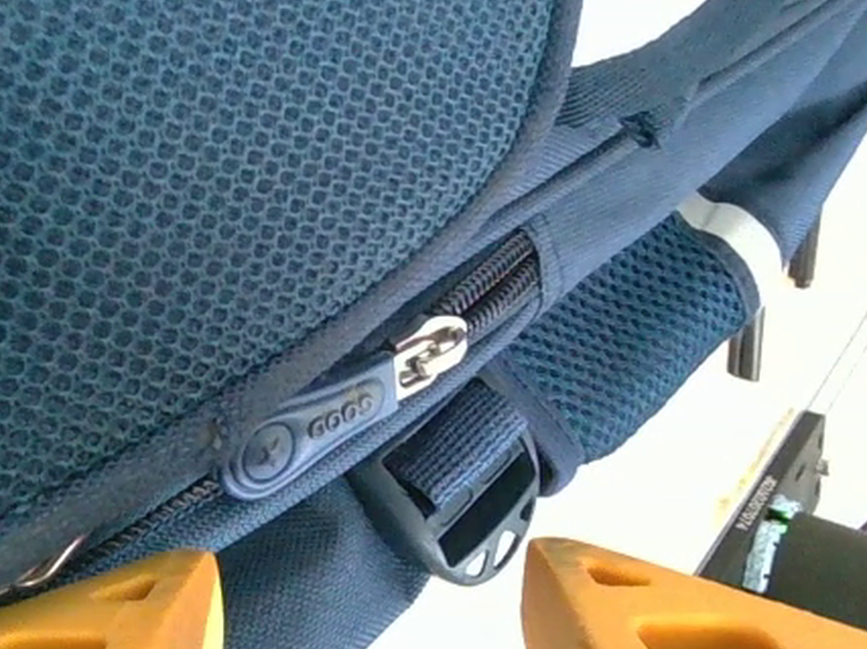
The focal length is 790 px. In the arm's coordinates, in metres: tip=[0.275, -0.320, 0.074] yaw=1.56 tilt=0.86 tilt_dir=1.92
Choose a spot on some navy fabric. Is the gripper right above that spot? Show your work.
Navy fabric: pixel (313, 585)
Where the gripper would land: (274, 530)
Gap right in the image ≈ 0.012 m
Gap up in the image ≈ -0.015 m
Image right, in the arm's axes = (cos(yaw), sin(yaw)) = (cos(1.56), sin(1.56)) = (0.011, 1.000)
Image up, in the arm's axes = (-sin(yaw), cos(yaw)) = (-1.000, 0.011)
Move = gap right * image right + gap up * image up = 0.012 * (0.011, 1.000) + (-0.015) * (-1.000, 0.011) = (0.015, 0.012) m
Target = tip + move = (0.275, -0.320) + (0.015, 0.012) = (0.290, -0.308) m
Distance to move = sqrt(0.015^2 + 0.012^2) = 0.019 m
Lined up (within 0.02 m)? 0.019 < 0.02, so yes
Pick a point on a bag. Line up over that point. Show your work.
Bag: pixel (183, 195)
Where the gripper would land: (274, 530)
Gap right in the image ≈ -0.020 m
Gap up in the image ≈ 0.045 m
Image right, in the arm's axes = (cos(yaw), sin(yaw)) = (cos(1.56), sin(1.56)) = (0.011, 1.000)
Image up, in the arm's axes = (-sin(yaw), cos(yaw)) = (-1.000, 0.011)
Move = gap right * image right + gap up * image up = -0.020 * (0.011, 1.000) + 0.045 * (-1.000, 0.011) = (-0.045, -0.020) m
Target = tip + move = (0.275, -0.320) + (-0.045, -0.020) = (0.230, -0.340) m
Distance to move = sqrt((-0.045)^2 + (-0.020)^2) = 0.049 m
Lined up to begin with (within 0.02 m)? 0.049 >= 0.02, so no
